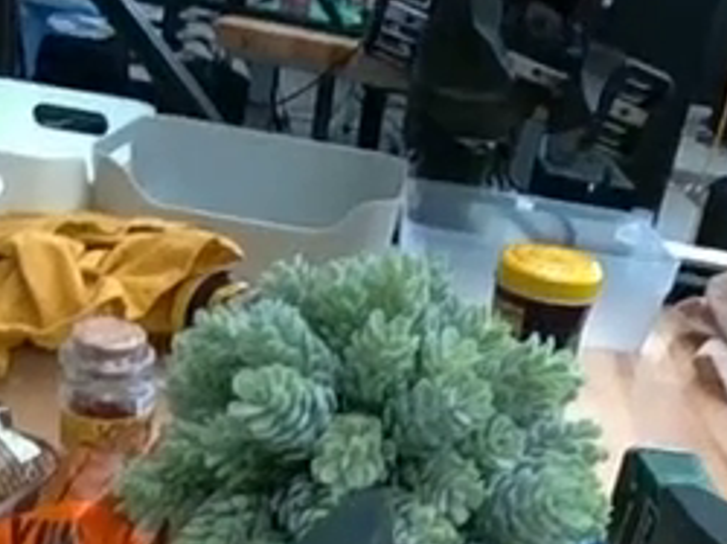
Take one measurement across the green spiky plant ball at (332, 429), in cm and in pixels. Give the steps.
Physical size ≈ 12.8 cm
Opposite edges: (170, 409), (597, 462)
Size in the image = √((597 - 170)² + (462 - 409)²) = 430 px
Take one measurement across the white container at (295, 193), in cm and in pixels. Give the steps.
Physical size ≈ 18.4 cm
Opposite edges: (94, 177), (395, 229)
Size in the image = √((395 - 94)² + (229 - 177)²) = 305 px
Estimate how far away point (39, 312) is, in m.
0.454
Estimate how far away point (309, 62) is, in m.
1.914
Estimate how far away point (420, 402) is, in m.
0.253
